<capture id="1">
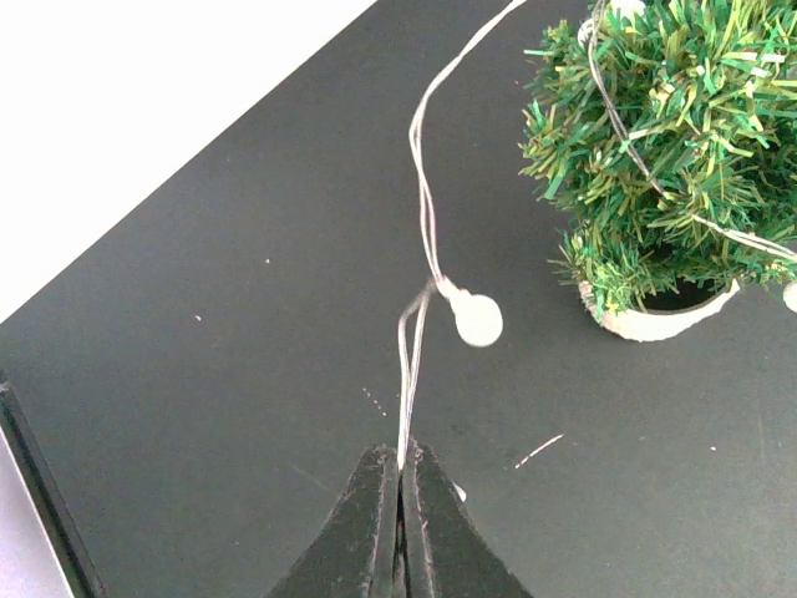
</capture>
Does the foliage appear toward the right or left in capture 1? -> right
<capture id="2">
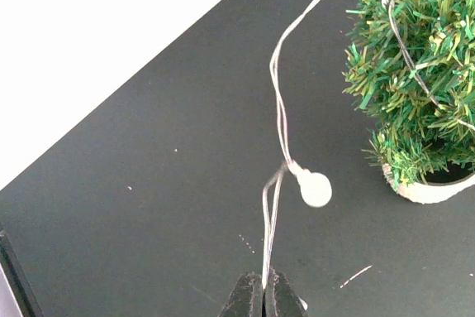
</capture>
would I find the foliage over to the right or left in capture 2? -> right
